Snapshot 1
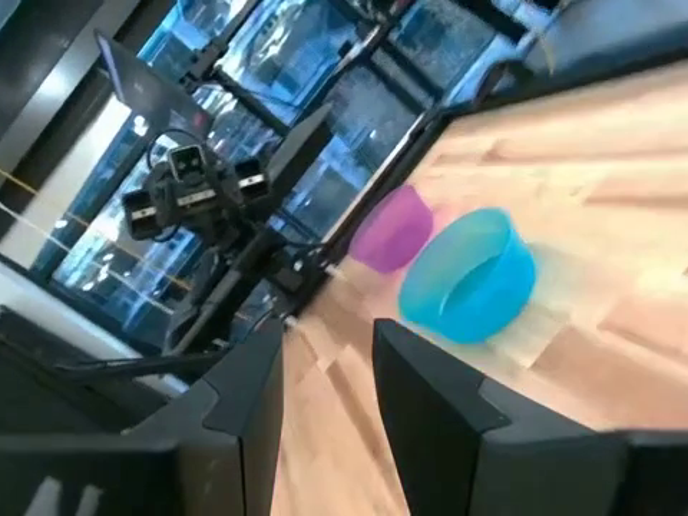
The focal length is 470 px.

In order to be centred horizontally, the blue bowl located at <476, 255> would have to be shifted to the left.
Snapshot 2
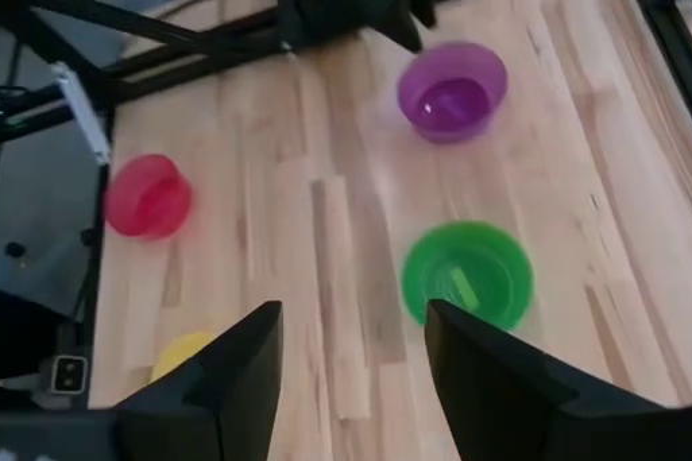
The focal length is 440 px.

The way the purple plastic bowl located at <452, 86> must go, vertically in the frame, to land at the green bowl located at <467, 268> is down.
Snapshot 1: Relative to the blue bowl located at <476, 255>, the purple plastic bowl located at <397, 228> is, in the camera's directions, 4 cm to the left, 3 cm up and 13 cm forward.
